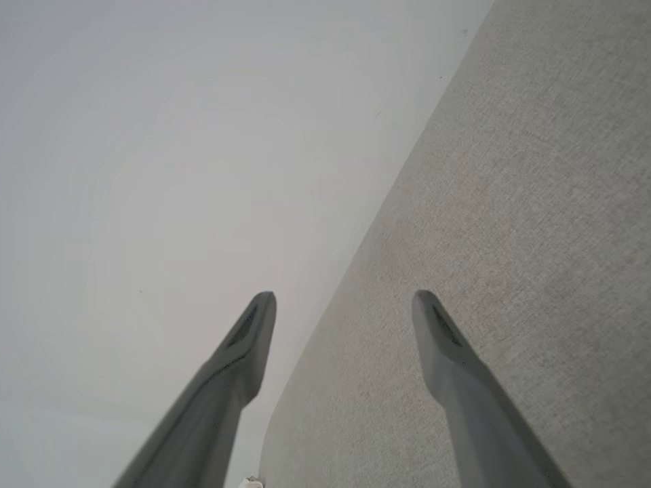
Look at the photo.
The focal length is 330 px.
The spot at pixel x=561, y=442 further away than the spot at pixel x=53, y=308? Write 1 for yes and 0 for no.
0

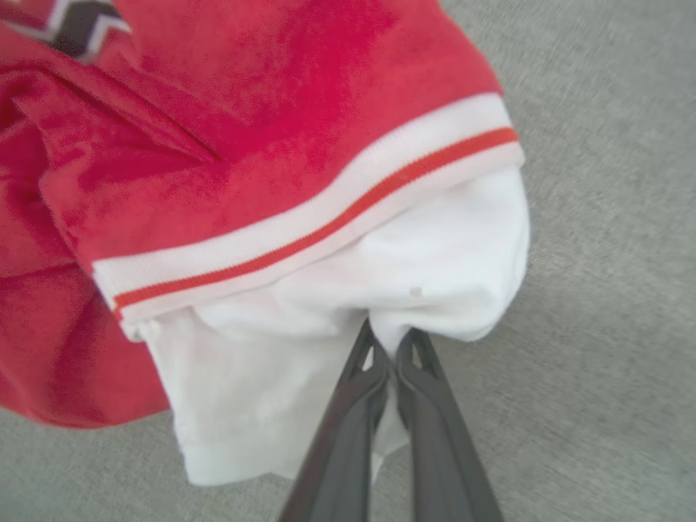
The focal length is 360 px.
The spot at pixel x=574, y=158 further away than the spot at pixel x=402, y=308? Write 1 for yes and 0 for no.
1

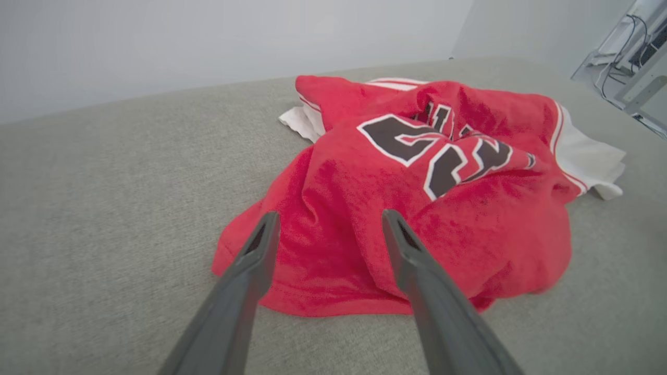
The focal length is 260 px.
The spot at pixel x=582, y=263 further away than the spot at pixel x=488, y=69? Write 1 for yes and 0 for no.
0

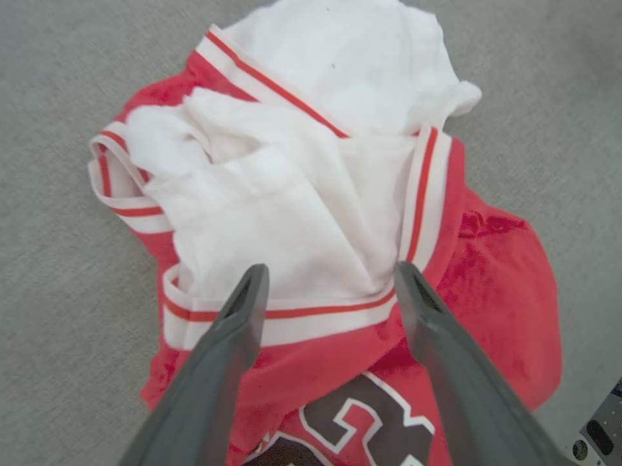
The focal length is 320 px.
The spot at pixel x=373, y=380 further away than the spot at pixel x=490, y=177? Write 1 for yes and 0 for no.
0

